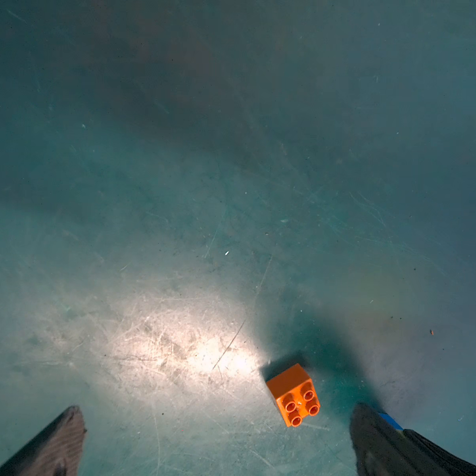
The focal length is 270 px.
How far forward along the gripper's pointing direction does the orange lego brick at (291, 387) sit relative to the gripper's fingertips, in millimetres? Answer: 76
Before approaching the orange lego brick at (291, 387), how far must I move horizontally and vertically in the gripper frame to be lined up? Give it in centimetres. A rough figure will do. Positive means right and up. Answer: (6, -9)
